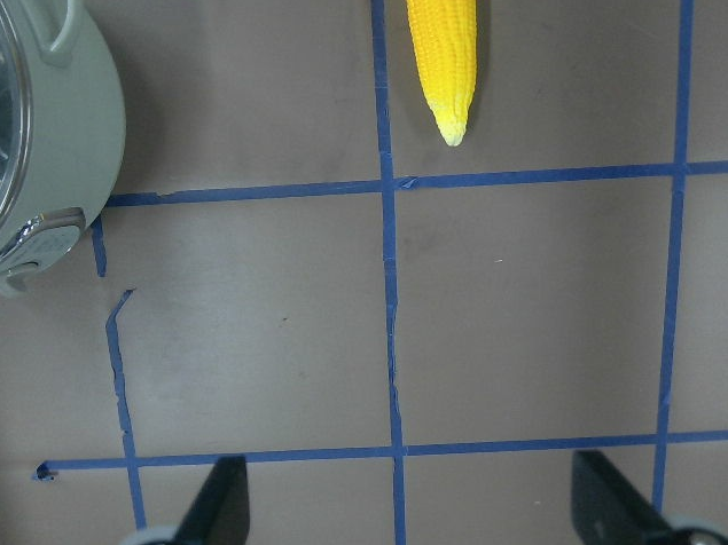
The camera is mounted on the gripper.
Along the camera's viewing axis, point (667, 402) is 46.6 centimetres out.
In this image, the depth of point (180, 116) is roughly 42.5 centimetres.
The estimated depth of point (618, 64) from the camera is 41.1 centimetres.
